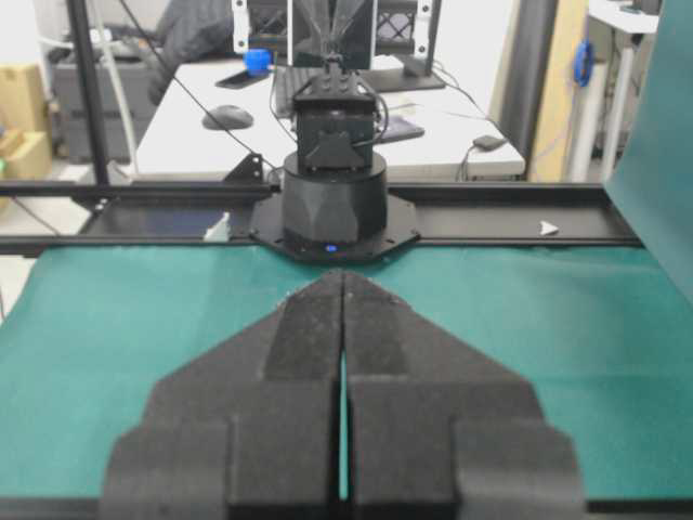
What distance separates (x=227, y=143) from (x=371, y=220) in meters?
0.48

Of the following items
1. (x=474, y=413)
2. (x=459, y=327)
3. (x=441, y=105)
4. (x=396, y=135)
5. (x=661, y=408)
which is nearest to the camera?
(x=474, y=413)

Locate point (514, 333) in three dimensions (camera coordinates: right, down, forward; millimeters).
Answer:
(164, 60, 670)

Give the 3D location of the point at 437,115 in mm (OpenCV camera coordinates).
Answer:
(185, -299, 1359)

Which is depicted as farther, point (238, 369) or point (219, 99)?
point (219, 99)

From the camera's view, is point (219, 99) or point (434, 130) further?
point (219, 99)

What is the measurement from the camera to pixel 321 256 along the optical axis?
76.4 cm

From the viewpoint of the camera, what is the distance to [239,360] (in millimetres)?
102

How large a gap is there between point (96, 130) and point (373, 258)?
43.4 centimetres

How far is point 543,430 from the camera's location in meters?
0.08

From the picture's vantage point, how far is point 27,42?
340.6 centimetres

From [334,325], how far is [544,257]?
0.72m

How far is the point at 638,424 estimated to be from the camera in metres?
0.56

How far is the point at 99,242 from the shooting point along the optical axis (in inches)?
31.91

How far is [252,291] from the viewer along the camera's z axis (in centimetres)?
72.5

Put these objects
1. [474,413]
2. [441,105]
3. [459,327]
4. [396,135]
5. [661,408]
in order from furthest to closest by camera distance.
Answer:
1. [441,105]
2. [396,135]
3. [459,327]
4. [661,408]
5. [474,413]

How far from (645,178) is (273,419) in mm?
827

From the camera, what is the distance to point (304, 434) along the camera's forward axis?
8.5cm

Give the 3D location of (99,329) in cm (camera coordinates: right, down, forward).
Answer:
(-22.9, 5.6, 66.4)

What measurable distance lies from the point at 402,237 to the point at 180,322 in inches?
10.72

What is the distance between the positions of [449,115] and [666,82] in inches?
25.36

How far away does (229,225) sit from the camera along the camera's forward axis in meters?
0.86

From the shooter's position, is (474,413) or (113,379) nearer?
(474,413)
